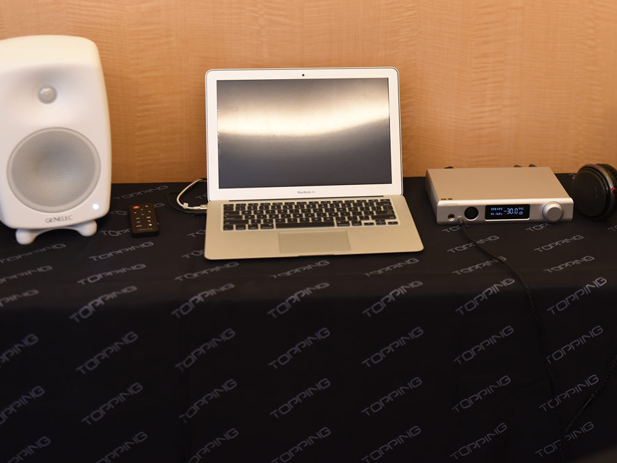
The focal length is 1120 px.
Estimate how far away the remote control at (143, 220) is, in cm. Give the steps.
Edge pixels: (143, 204), (143, 236)
Physical size across the view ~ 5.2 cm
Apparent size = 236 - 204 = 32 px
Depth = focal length * physical size / apparent size = 1120 * 5.2 / 32 = 182.0 cm
